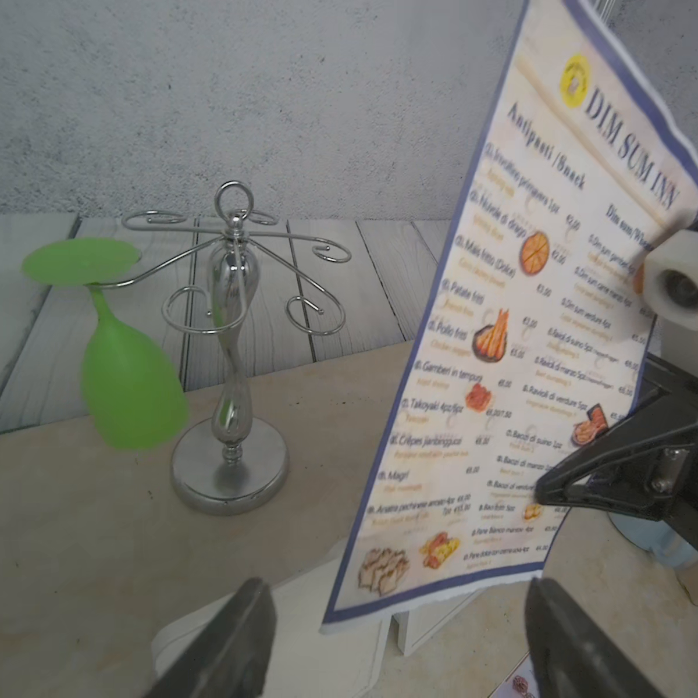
Across and up/down, how far is the DIM SUM INN menu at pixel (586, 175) from where the TCP is pointing? Use a full sentence.
Answer: Lining the jaws up with the DIM SUM INN menu requires a translation of 6.9 cm to the right and 8.3 cm up.
How far does the TCP still need to travel forward to reach the level of the DIM SUM INN menu? Use a full sentence.
Answer: Measured along the approach axis, the fingertips are short of the DIM SUM INN menu by 8.8 cm.
